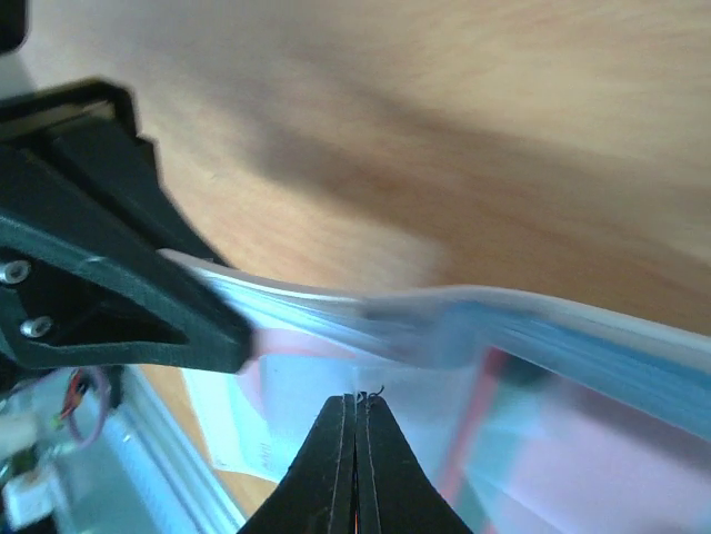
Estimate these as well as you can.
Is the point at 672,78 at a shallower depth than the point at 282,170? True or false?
true
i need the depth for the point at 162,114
roughly 10.8 inches
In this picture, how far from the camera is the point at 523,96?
roughly 4.8 inches
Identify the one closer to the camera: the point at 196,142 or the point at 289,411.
the point at 289,411
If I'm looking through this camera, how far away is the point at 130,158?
roughly 4.8 inches
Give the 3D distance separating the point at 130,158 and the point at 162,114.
roughly 6.8 inches
